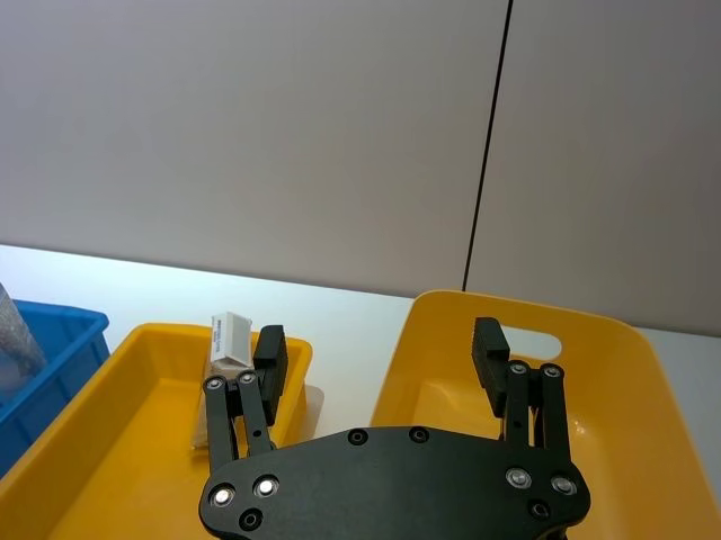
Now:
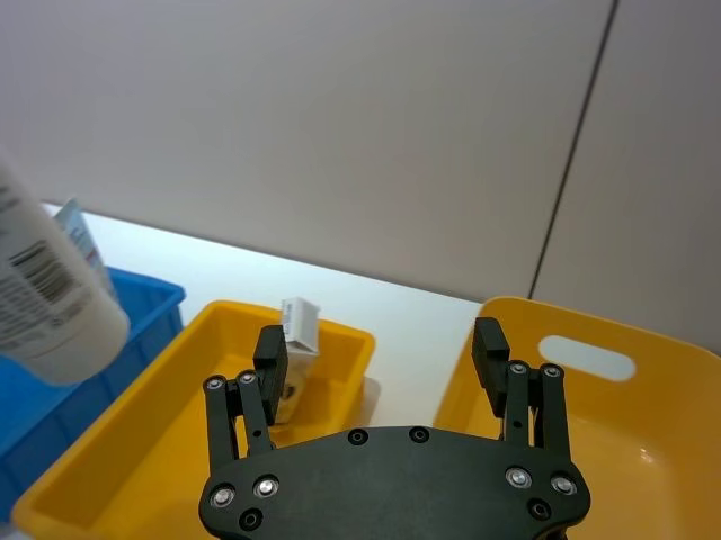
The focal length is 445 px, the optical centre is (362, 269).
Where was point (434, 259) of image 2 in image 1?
[365, 260]
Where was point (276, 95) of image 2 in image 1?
[188, 105]
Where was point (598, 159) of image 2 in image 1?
[509, 151]
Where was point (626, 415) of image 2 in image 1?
hidden
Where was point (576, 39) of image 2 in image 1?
[477, 40]
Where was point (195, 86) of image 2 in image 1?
[98, 99]
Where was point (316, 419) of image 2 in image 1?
hidden
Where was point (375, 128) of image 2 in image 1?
[294, 134]
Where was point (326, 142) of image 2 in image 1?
[245, 150]
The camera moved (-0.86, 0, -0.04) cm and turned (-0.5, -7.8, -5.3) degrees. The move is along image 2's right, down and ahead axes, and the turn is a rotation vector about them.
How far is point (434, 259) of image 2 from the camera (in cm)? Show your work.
Same point in image 1: (365, 260)
Lens distortion: small
Corrected for the turn = (365, 260) rotated by (0.5, 7.8, 5.3) degrees = (427, 259)
Disparity in x = 427 - 434 = -7 px, too small to triangulate
Depth: about 58.9 cm
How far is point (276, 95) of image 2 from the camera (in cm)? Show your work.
Same point in image 1: (188, 105)
Lens distortion: small
Corrected for the turn = (188, 105) rotated by (0.5, 7.8, 5.3) degrees = (269, 95)
Disparity in x = 269 - 276 = -7 px, too small to triangulate
Depth: about 52.6 cm
